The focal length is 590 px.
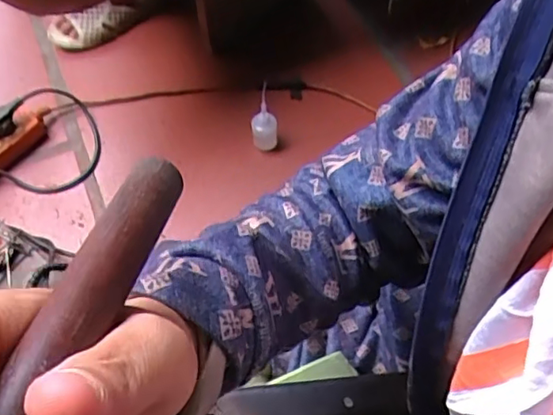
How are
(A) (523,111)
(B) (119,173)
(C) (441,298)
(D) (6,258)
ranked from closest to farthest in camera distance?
(A) (523,111) → (C) (441,298) → (D) (6,258) → (B) (119,173)

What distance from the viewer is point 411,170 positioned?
0.982 ft

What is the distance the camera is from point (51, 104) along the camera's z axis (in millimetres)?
826

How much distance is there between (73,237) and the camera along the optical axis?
30.72 inches

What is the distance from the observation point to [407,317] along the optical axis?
0.466 metres

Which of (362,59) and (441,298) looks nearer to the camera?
(441,298)

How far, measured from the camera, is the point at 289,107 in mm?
846

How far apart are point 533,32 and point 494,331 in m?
0.139

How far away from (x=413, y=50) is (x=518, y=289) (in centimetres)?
70.0

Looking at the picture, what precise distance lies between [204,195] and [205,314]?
0.631 metres

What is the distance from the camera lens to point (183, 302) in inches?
8.61

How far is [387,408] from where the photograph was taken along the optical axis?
0.431 meters

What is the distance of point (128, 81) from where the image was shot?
992 millimetres

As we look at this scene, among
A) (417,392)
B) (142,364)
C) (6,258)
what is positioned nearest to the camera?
(142,364)

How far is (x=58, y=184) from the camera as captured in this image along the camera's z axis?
32.23 inches

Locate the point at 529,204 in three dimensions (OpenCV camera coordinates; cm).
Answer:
(10.4, -0.1, 24.2)

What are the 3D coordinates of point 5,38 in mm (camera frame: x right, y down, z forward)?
(-409, -255, 880)

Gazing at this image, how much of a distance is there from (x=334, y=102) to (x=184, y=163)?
0.793ft

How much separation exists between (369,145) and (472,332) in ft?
0.382

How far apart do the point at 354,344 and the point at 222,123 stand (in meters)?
0.467

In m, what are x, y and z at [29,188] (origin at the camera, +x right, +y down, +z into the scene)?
(-0.344, -0.026, 0.812)

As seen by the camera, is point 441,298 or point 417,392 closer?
point 441,298

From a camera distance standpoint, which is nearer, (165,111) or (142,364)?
(142,364)
